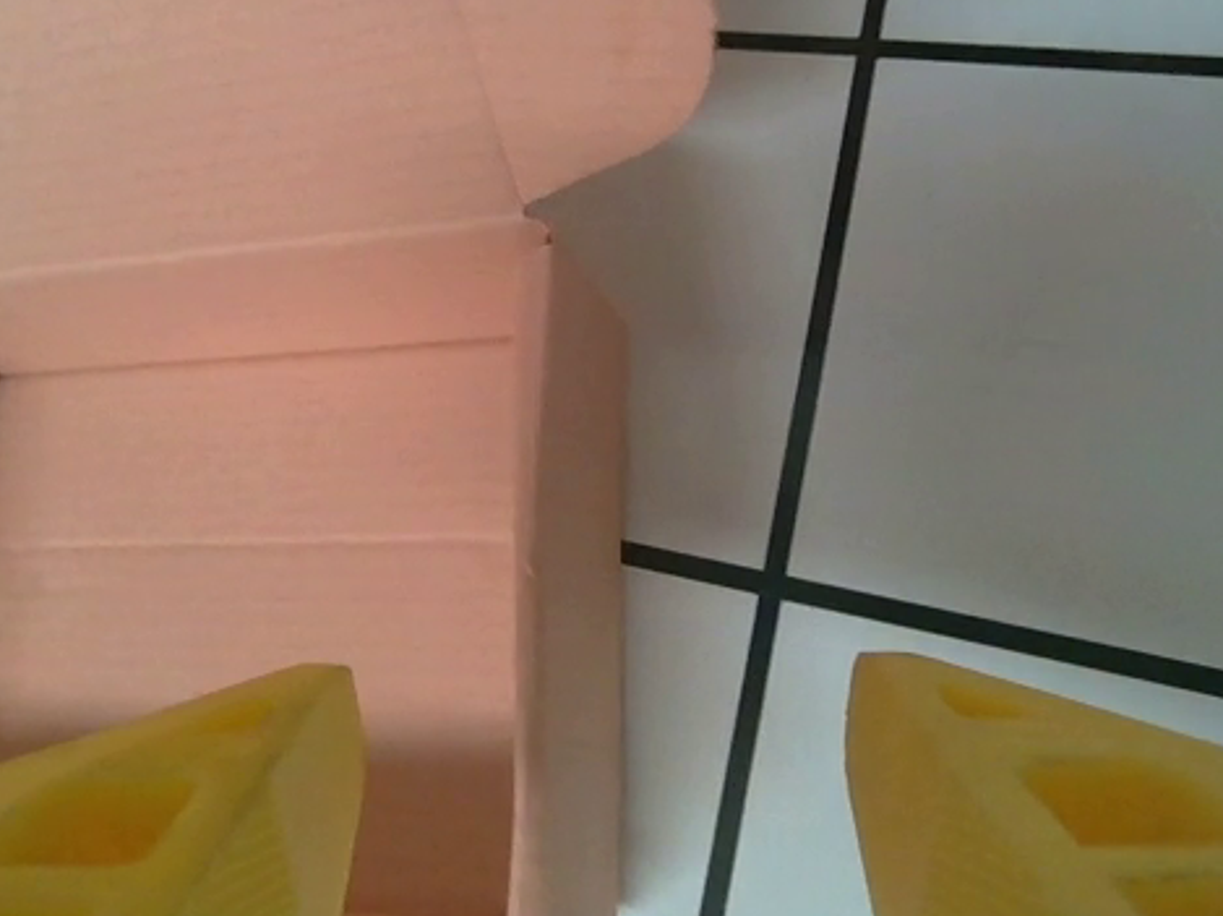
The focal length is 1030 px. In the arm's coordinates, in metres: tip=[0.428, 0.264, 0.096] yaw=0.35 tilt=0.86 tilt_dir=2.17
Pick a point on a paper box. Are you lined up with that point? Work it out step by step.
Paper box: pixel (181, 24)
Going straight down, the gripper lands at: (739, 715)
Gap right in the image ≈ -0.055 m
Gap up in the image ≈ 0.086 m
Image right, in the arm's axes = (cos(yaw), sin(yaw)) = (cos(0.35), sin(0.35)) = (0.939, 0.343)
Image up, in the arm's axes = (-sin(yaw), cos(yaw)) = (-0.343, 0.939)
Move = gap right × image right + gap up × image up = -0.055 × (0.939, 0.343) + 0.086 × (-0.343, 0.939) = (-0.081, 0.062) m
Goal = tip + move = (0.428, 0.264) + (-0.081, 0.062) = (0.347, 0.326) m
Length of the move = √((-0.081)² + 0.062²) = 0.102 m
Lined up (within 0.02 m)? 0.102 ≥ 0.02, so no
